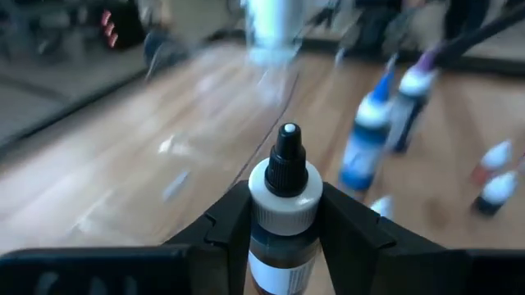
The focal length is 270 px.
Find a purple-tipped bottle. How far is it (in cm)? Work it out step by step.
Location: (413, 97)
Opposite edges: (392, 151), (429, 51)
Apparent size = √((429 − 392)² + (151 − 51)²) = 107 px
Real size ≈ 11.7 cm
Distance from the camera = focal length × real size ÷ apparent size = 270 × 11.7 ÷ 107 = 29.5 cm
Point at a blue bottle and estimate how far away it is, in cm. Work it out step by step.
Location: (369, 134)
Opposite edges: (353, 125), (387, 134)
Apparent size = √((387 − 353)² + (134 − 125)²) = 35 px
Real size ≈ 3.1 cm
Distance from the camera = focal length × real size ÷ apparent size = 270 × 3.1 ÷ 35 = 23.9 cm
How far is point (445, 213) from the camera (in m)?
0.254
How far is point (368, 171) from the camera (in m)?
0.262
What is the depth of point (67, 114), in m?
0.379
